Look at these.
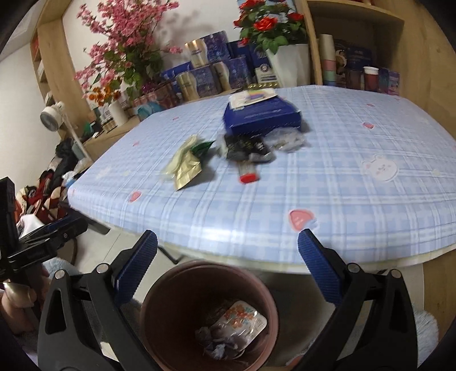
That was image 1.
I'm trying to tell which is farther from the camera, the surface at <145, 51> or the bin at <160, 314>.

the surface at <145, 51>

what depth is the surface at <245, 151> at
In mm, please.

roughly 231 mm

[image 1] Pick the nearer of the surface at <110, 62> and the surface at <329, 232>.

the surface at <329, 232>

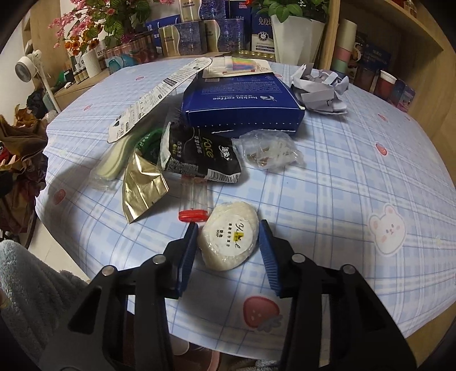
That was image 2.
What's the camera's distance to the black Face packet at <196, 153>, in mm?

roughly 135 mm

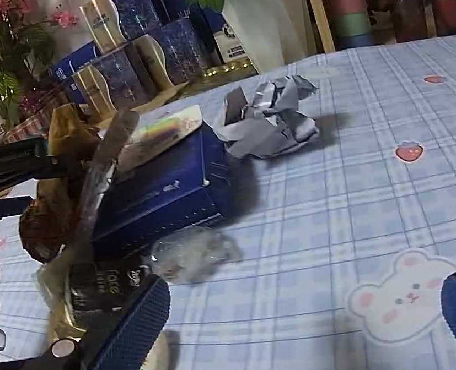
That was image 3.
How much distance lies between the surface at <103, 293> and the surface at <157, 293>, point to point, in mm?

roughly 149 mm

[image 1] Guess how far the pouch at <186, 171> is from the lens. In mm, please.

roughly 245 mm

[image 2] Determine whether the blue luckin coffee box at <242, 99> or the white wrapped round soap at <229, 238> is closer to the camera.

the white wrapped round soap

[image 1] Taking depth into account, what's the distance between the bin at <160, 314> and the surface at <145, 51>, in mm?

roughly 1272 mm

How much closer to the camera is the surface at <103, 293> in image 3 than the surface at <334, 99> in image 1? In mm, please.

151 mm

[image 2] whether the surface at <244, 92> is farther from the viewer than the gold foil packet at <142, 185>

yes

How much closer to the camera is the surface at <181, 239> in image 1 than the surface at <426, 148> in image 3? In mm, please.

51 mm

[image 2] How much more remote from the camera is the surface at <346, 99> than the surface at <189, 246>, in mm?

roughly 189 mm

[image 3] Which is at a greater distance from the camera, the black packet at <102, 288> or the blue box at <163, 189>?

the blue box

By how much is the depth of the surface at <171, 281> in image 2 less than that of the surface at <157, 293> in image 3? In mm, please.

39 mm

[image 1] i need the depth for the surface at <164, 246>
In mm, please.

roughly 215 mm

